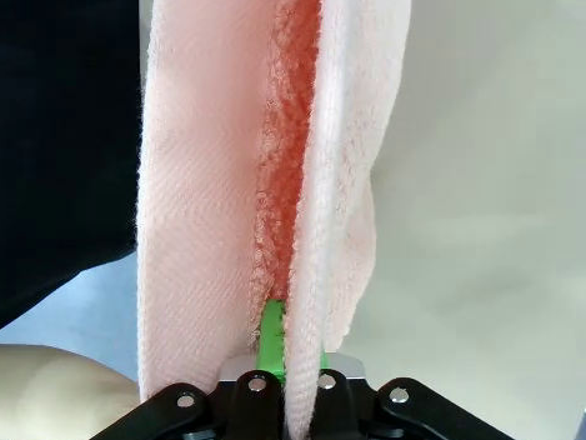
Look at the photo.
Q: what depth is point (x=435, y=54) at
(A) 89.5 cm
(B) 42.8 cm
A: B
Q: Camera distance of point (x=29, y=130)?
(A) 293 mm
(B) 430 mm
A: B
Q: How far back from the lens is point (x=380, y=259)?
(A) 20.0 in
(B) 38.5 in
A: A
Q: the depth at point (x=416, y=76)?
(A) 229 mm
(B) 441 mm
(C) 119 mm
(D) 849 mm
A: B
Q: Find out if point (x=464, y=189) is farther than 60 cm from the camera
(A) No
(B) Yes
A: A
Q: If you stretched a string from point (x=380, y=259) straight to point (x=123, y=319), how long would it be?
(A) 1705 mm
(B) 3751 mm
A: A
